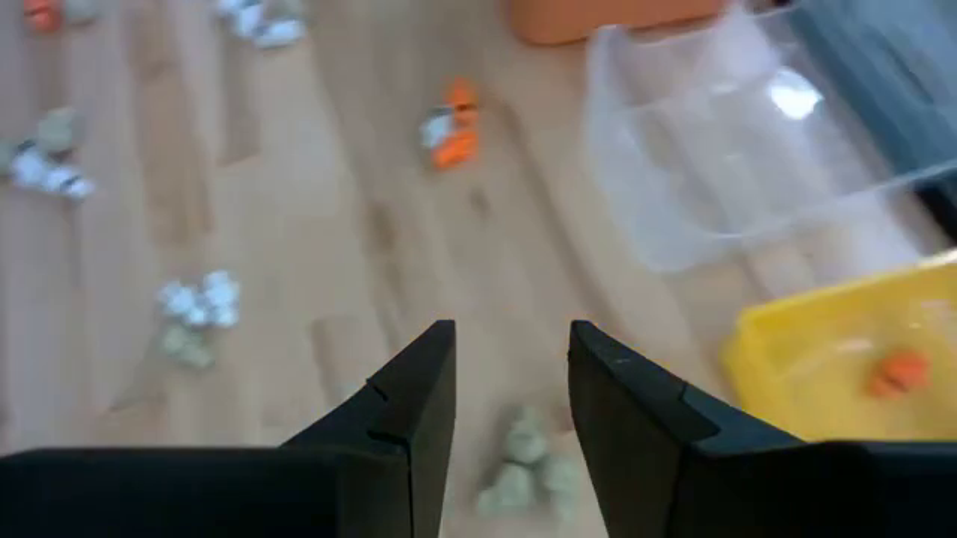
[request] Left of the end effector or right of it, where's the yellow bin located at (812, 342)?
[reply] Right.
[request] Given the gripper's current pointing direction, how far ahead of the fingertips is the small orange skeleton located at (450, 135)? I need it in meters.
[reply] Around 0.245 meters.
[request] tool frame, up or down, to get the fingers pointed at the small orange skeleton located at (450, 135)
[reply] Up.
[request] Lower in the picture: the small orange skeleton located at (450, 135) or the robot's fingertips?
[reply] The robot's fingertips.
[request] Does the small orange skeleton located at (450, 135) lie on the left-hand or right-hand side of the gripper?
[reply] Left.
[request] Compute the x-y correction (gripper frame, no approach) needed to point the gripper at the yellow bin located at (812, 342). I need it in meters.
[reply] Right 0.190 meters, down 0.088 meters.
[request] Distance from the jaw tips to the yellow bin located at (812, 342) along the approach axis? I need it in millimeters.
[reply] Around 157 millimeters.
